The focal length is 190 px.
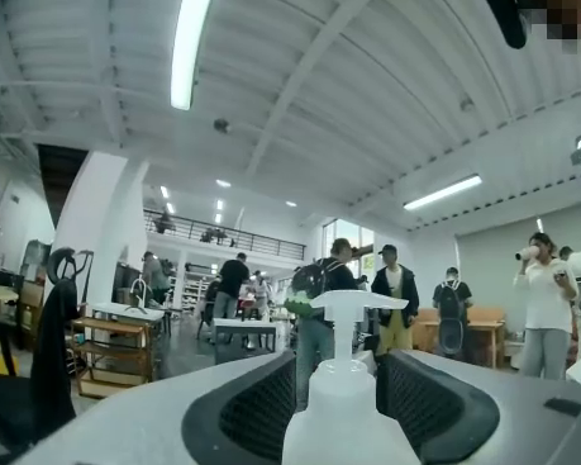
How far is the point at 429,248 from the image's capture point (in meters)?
3.590

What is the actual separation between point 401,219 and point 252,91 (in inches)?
141.29

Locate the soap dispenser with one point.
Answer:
(351, 450)

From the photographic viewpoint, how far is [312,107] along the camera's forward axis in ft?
5.911

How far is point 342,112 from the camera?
1.784 metres

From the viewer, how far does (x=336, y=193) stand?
10.609 ft

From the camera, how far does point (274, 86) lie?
1.664 meters

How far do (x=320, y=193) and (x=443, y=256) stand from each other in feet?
9.769

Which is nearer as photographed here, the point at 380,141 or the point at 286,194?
the point at 380,141

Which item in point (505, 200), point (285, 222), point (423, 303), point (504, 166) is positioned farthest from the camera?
point (285, 222)

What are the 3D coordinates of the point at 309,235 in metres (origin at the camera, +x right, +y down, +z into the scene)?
(0.551, 0.070, 5.669)

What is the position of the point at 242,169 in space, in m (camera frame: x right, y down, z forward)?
(-0.717, -0.923, 2.849)

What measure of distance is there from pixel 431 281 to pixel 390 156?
3.023m

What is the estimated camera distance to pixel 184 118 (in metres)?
2.098

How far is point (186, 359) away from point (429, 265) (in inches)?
185.64

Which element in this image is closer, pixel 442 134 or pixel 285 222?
pixel 442 134

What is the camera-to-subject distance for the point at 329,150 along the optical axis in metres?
2.325

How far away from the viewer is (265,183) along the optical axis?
9.737ft
